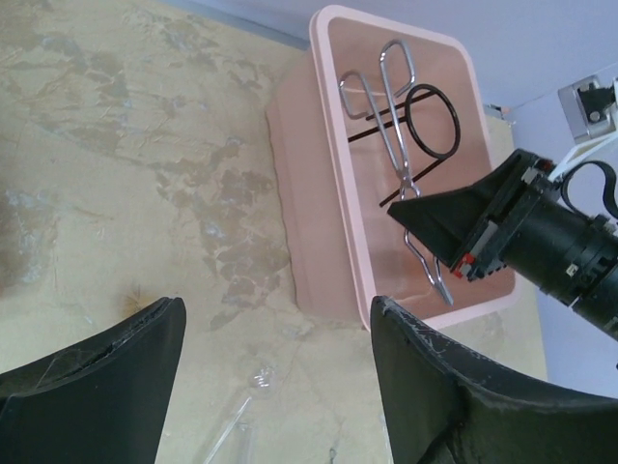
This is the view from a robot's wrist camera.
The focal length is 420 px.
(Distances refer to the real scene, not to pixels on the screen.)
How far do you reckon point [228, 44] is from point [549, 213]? 36.9 cm
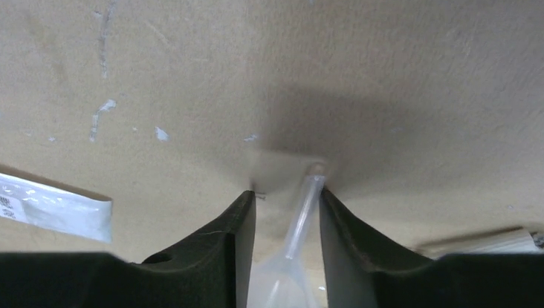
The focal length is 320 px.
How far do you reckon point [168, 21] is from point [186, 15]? 0.6 cm
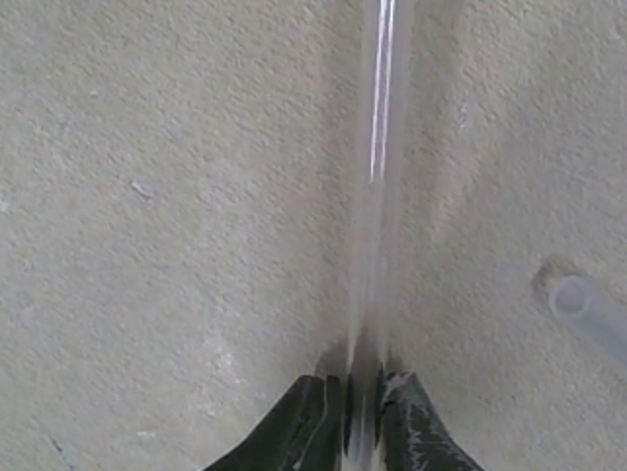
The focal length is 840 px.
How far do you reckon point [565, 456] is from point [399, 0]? 8.6 cm
